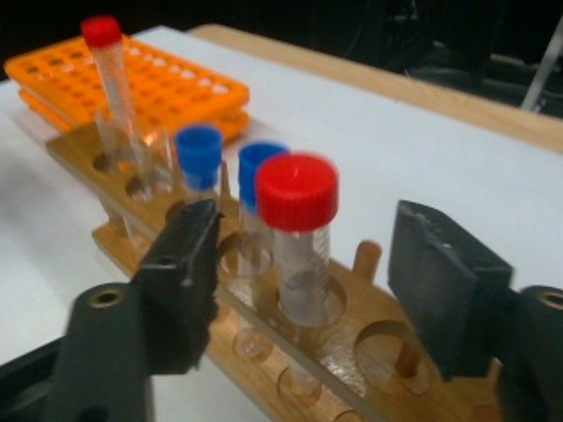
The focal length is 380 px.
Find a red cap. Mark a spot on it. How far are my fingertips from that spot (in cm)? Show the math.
Where the fingertips would meet: at (296, 239), depth ≈ 11.2 cm
Red cap: at (296, 176), depth ≈ 9.3 cm
Ahead = object depth - fingertip depth = 9.3 - 11.2 = -1.9 cm
Right of the fingertips ≈ -0.2 cm
Down from the fingertips ≈ -1.7 cm
Distance = sqrt(ahead^2 + right^2 + down^2) = sqrt((-1.9)^2 + (-0.2)^2 + (-1.7)^2) = 2.6 cm
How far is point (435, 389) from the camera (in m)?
0.10
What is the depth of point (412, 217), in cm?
8.8
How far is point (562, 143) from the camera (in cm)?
35.2
